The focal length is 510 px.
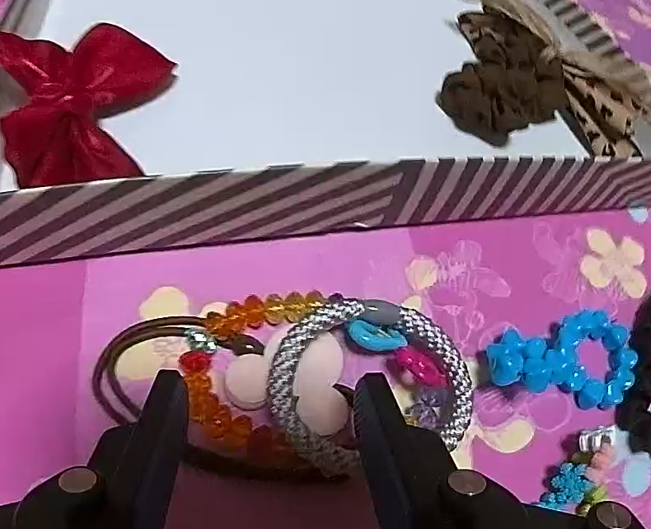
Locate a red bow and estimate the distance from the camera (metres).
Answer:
(74, 91), 0.172 metres

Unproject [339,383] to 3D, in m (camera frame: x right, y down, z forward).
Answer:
(0.005, 0.036, 0.150)

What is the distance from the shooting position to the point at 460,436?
134 millimetres

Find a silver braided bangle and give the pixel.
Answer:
(441, 355)

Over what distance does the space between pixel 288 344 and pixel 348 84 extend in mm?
141

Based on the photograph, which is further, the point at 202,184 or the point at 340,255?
the point at 340,255

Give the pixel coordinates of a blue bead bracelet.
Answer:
(564,359)

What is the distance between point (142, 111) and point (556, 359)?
0.609 ft

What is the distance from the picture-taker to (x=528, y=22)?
0.800 ft

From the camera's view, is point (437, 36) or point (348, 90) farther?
point (437, 36)

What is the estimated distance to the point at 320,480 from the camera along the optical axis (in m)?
0.133

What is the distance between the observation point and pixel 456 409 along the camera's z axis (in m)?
0.138

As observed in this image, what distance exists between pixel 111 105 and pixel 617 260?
232mm

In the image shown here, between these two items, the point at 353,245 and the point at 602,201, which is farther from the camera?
the point at 602,201

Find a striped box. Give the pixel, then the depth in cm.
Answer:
[194,215], 15.1 cm

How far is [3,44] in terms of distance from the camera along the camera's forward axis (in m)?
0.159

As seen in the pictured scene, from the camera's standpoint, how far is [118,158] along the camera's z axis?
0.548 feet

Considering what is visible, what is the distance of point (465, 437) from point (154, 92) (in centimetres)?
18.5

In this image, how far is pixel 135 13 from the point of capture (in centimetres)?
24.2

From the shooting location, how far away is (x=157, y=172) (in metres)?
0.181

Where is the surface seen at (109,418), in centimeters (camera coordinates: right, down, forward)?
(-6.1, 4.4, 13.1)
